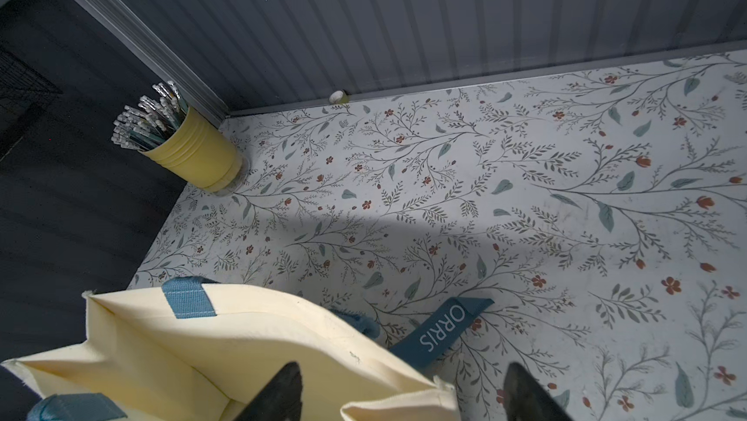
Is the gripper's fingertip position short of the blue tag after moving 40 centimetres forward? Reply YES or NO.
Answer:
NO
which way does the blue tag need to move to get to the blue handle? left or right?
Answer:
left
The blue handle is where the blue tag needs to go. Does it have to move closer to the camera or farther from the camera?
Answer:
closer
